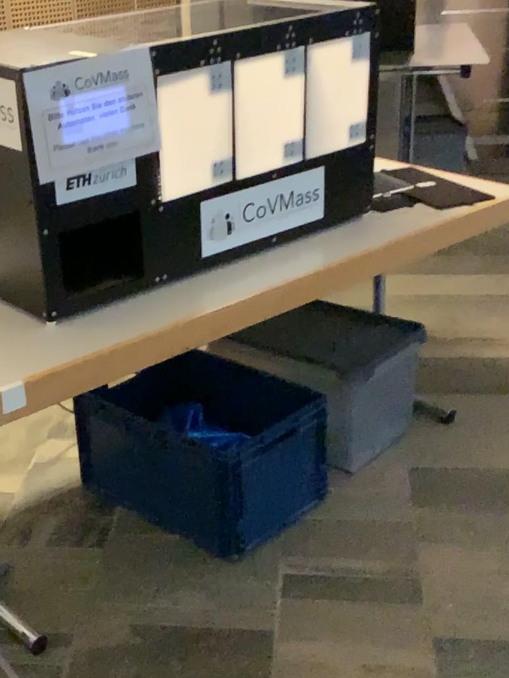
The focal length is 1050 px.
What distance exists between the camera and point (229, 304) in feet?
7.39

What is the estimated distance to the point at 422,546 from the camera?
2646 mm

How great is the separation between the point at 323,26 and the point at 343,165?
13.7 inches

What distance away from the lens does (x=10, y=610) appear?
95.1 inches

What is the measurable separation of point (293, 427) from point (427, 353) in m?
1.13

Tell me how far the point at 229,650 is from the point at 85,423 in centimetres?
81

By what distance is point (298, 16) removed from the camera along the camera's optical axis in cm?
245

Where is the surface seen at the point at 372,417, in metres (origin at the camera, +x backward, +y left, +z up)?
(-3.01, -0.33, -0.22)

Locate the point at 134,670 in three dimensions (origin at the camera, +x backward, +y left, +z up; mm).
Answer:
(-2245, 257, -714)

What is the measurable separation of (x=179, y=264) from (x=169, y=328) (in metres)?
0.25

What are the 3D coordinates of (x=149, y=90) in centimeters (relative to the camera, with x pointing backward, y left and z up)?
(-215, 22, 51)

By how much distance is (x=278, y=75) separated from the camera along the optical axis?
2.39 meters

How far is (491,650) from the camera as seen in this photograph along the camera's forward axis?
2.29 m

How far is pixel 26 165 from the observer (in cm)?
200

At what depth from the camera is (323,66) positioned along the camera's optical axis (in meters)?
2.47

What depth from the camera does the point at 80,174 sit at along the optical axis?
206cm
